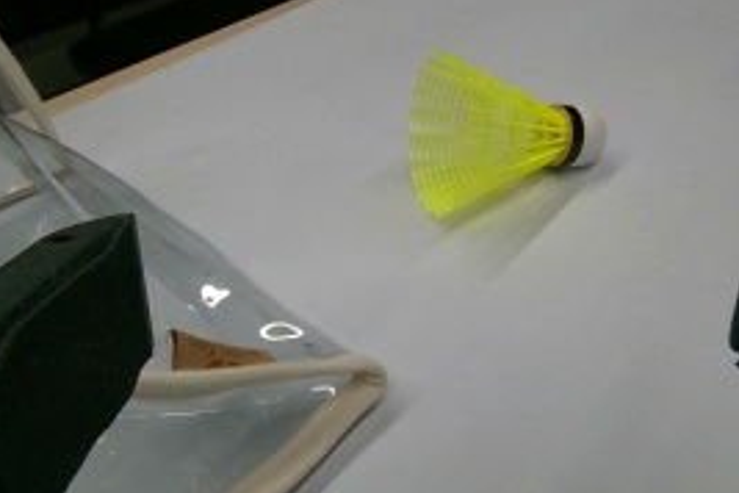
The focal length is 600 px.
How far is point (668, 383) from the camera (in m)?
0.172
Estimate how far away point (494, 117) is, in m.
0.240
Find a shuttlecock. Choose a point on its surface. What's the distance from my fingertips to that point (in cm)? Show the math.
Where the fingertips would meet: at (452, 243), depth ~ 11.2 cm
Shuttlecock: at (502, 134), depth ~ 24.1 cm
Forward = object depth - fingertip depth = 24.1 - 11.2 = 12.9 cm
Right of the fingertips ~ 3.1 cm
Down from the fingertips ~ -4.1 cm
Distance = sqrt(forward**2 + right**2 + down**2) = sqrt(12.9**2 + 3.1**2 + (-4.1)**2) = 13.9 cm
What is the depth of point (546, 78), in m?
0.347
